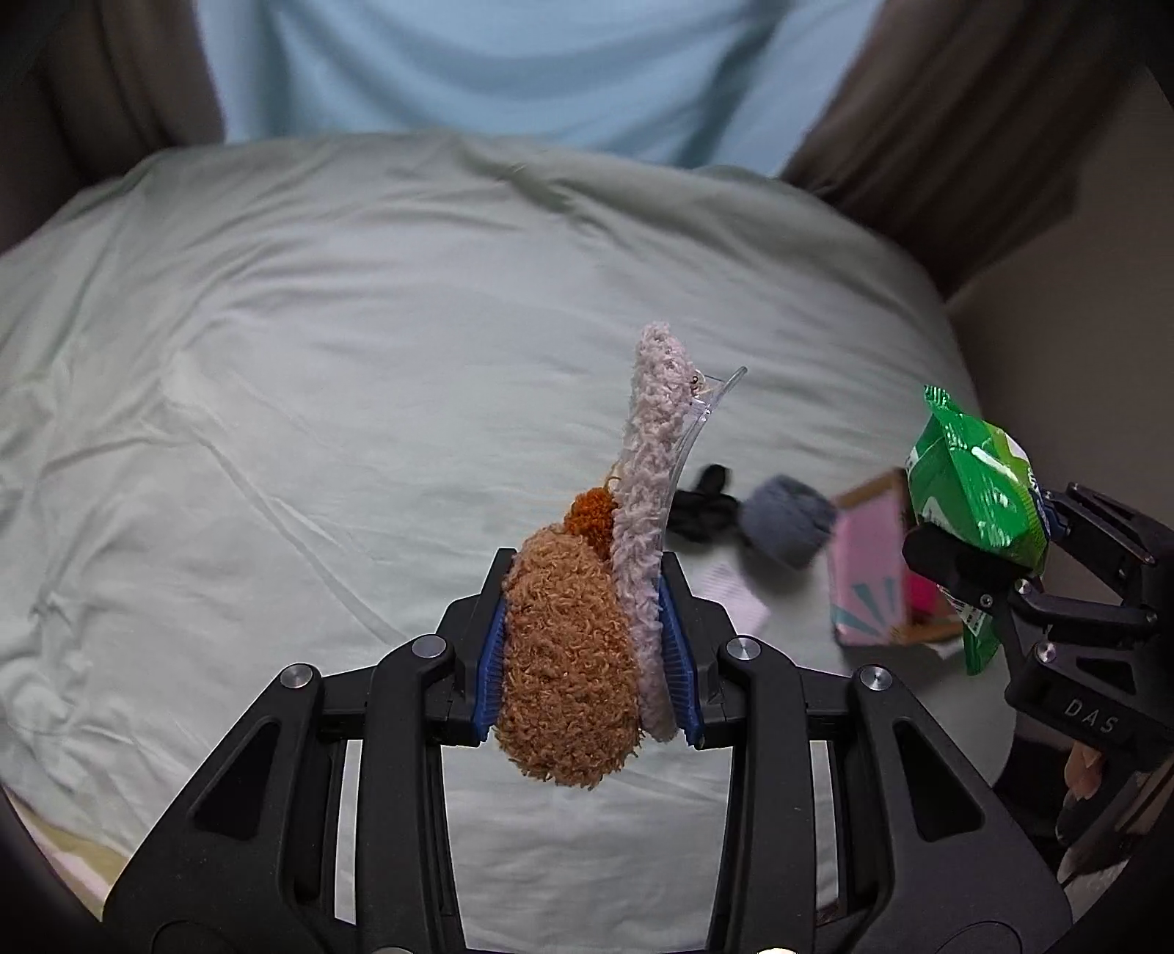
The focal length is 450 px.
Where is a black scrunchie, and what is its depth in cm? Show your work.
Location: (705, 503)
Edge pixels: (697, 543), (716, 463)
Apparent span = √((716 − 697)² + (543 − 463)²) = 82 px
Physical span ≈ 7.4 cm
Depth = focal length × physical span / apparent span = 450 × 7.4 / 82 = 40.6 cm
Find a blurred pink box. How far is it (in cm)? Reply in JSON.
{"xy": [874, 566], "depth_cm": 36.3}
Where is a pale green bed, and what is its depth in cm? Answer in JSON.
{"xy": [309, 382], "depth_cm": 36.0}
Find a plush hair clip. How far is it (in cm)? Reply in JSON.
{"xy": [580, 646], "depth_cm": 8.0}
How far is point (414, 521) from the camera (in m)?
0.34
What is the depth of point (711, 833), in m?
0.28
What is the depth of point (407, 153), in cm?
49.5
